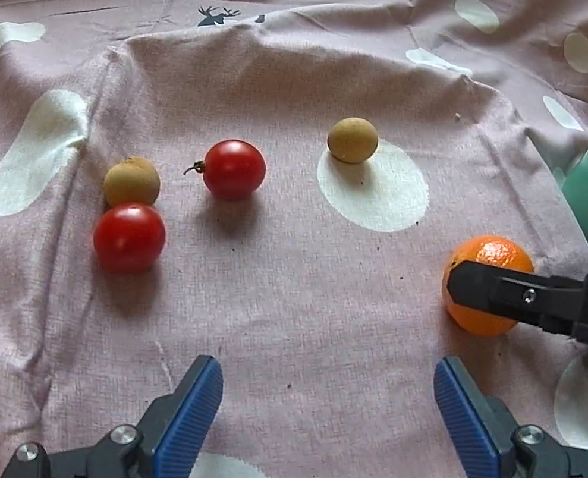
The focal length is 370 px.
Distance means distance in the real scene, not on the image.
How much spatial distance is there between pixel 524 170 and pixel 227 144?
0.186 metres

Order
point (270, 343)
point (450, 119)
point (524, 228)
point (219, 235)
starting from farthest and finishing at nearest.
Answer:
point (450, 119)
point (524, 228)
point (219, 235)
point (270, 343)

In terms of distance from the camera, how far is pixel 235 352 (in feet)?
0.446

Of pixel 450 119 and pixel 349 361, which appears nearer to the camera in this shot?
pixel 349 361

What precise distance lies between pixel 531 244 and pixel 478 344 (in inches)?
2.87

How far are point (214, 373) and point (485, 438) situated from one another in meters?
0.083

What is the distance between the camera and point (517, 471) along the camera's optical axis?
5.8cm

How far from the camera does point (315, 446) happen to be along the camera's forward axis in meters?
0.121

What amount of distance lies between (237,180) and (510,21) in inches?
19.37

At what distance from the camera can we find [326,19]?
26.7cm

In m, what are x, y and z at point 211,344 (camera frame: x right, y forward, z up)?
(-0.033, 0.135, -0.040)

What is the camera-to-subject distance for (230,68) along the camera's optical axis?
7.87 inches

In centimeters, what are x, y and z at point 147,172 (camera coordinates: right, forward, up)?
(-6.4, 14.9, 2.9)

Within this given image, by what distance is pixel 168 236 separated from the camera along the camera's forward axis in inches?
6.21

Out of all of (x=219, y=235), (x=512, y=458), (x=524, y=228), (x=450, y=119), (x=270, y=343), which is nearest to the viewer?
(x=512, y=458)

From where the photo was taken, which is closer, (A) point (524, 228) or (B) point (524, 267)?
(B) point (524, 267)

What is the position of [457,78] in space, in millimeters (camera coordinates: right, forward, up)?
(120, 238, 125)

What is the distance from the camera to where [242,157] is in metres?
0.161

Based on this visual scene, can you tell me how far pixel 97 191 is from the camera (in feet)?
0.480

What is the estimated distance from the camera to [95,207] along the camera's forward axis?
14.4 centimetres

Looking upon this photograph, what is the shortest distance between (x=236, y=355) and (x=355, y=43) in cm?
25.4

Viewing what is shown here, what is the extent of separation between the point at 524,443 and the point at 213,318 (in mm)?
117

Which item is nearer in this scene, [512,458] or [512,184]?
[512,458]
